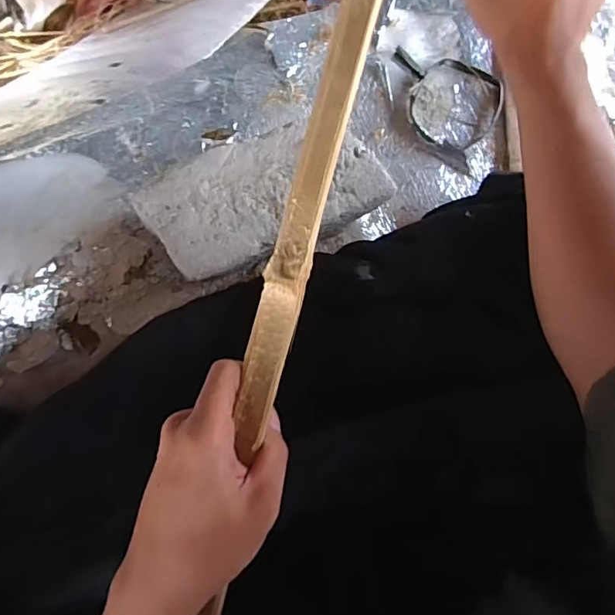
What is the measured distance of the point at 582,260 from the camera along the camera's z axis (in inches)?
12.66

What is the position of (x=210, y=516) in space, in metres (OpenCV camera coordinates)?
(-0.050, 0.108, 0.279)

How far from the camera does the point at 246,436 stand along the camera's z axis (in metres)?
0.31

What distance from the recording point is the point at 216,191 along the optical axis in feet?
1.54

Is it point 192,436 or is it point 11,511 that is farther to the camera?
point 11,511

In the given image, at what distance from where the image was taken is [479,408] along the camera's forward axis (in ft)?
1.33

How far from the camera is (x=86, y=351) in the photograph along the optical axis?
1.822 ft

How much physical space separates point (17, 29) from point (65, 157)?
2.614ft

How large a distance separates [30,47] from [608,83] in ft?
3.81

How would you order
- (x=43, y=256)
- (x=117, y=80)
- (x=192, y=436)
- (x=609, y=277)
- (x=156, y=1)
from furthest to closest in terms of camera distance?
(x=156, y=1), (x=117, y=80), (x=43, y=256), (x=609, y=277), (x=192, y=436)

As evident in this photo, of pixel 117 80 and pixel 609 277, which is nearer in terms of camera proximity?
pixel 609 277

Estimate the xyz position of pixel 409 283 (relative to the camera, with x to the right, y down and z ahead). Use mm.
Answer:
(90, -22, 425)

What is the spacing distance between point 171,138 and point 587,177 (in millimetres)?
437

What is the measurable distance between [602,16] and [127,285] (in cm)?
67.2

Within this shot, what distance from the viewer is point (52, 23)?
108.1 centimetres

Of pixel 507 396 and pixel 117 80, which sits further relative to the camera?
pixel 117 80

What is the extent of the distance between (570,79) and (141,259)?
0.44m

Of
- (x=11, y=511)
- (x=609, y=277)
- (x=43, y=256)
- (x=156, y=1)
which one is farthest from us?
(x=156, y=1)

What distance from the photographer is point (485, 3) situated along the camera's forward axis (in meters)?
0.32

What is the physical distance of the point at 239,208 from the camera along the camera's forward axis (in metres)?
0.47

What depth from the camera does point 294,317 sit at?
0.30 meters

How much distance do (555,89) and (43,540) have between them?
0.46 metres

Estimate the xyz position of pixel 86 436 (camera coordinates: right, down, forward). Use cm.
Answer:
(-17.6, 10.0, 42.0)
